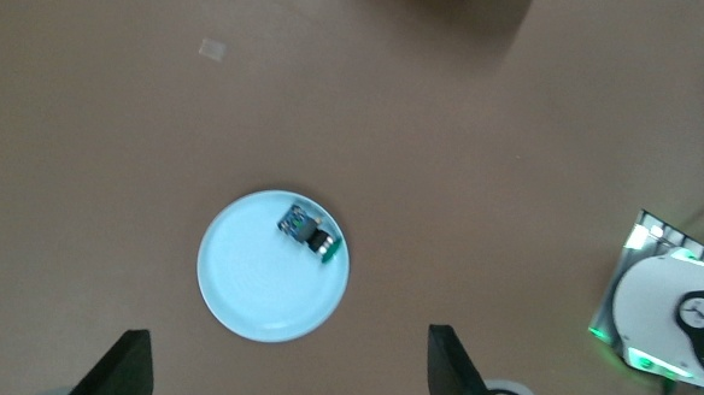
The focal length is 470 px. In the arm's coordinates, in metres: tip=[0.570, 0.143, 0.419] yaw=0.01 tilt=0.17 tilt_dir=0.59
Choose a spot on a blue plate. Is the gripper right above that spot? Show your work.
Blue plate: pixel (258, 287)
Where the gripper would land: (266, 211)
Error right in the picture ≈ -0.012 m
Error up in the picture ≈ -0.095 m
Picture right, in the arm's axes = (cos(yaw), sin(yaw)) = (cos(0.01), sin(0.01)) = (1.000, 0.010)
Picture up, in the arm's axes = (-sin(yaw), cos(yaw)) = (-0.010, 1.000)
Move = error right × picture right + error up × picture up = -0.012 × (1.000, 0.010) + (-0.095) × (-0.010, 1.000) = (-0.011, -0.095) m
Target = tip + move = (0.570, 0.143) + (-0.011, -0.095) = (0.559, 0.048) m
Distance to move = √((-0.011)² + (-0.095)²) = 0.096 m
Lined up (within 0.02 m)? 0.096 ≥ 0.02, so no
